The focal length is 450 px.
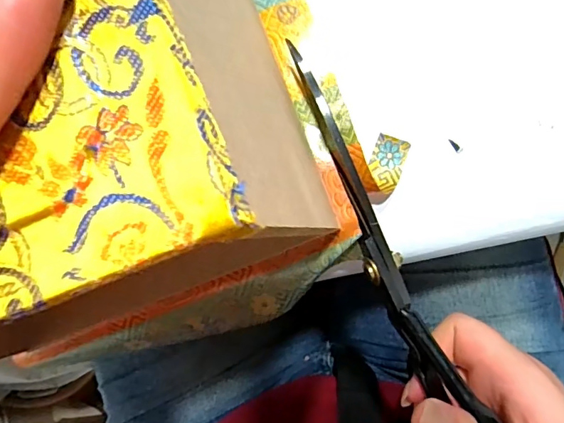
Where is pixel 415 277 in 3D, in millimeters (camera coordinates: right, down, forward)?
(116, 58, 376)

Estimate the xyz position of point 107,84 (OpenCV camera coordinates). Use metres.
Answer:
(-0.031, -0.023, 0.088)

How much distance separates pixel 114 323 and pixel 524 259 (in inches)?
12.54

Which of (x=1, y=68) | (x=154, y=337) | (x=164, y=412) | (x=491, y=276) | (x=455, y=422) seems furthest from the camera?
(x=164, y=412)

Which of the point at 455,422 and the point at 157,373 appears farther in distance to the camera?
the point at 157,373

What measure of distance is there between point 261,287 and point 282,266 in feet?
0.05

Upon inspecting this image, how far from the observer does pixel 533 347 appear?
1.142 ft

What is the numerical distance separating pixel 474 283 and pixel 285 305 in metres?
0.20

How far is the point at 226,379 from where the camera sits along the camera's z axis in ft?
1.34

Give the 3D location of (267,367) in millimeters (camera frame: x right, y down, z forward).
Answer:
(-12, 144, 416)

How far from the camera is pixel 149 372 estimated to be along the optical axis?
40.9 centimetres

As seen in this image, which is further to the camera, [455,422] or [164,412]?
[164,412]

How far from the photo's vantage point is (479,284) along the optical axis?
35.4 cm

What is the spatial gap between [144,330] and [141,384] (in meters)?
0.19

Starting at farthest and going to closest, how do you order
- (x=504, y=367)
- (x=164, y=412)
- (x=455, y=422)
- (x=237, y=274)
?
(x=164, y=412), (x=237, y=274), (x=504, y=367), (x=455, y=422)

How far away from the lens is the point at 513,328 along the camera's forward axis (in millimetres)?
347

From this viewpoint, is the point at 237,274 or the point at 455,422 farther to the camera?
the point at 237,274

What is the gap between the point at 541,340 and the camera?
0.35m

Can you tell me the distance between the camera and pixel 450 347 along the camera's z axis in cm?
22.0

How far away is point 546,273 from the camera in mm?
375

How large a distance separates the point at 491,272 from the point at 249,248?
23.1cm

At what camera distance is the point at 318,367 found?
0.40 m
